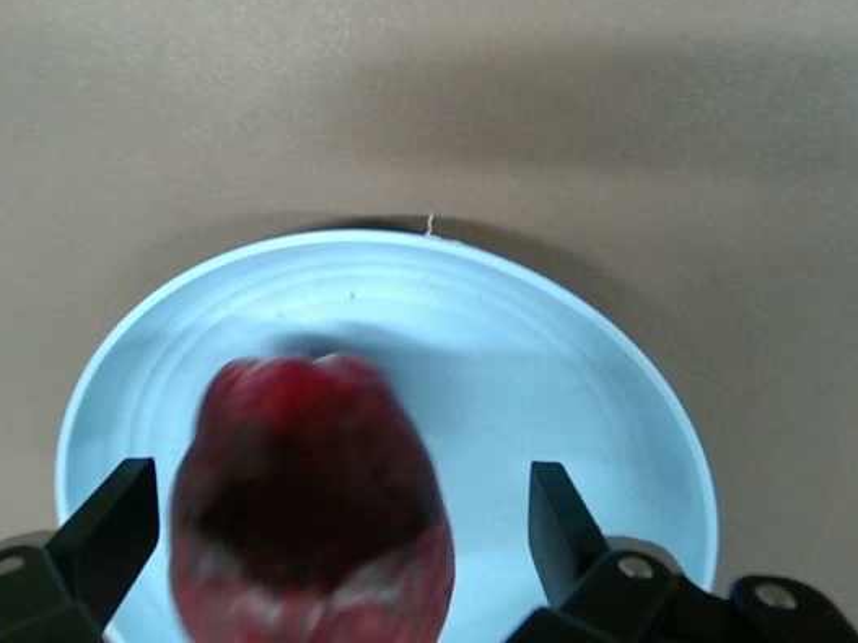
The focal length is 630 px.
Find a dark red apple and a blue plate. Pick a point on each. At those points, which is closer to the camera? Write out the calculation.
Dark red apple: at (311, 498), depth ≈ 13.6 cm
Blue plate: at (541, 349), depth ≈ 17.8 cm
Compare the depths: 13.6 < 17.8
Closer: dark red apple
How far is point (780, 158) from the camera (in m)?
0.17
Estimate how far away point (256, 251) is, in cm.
16.7
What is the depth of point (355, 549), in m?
0.13
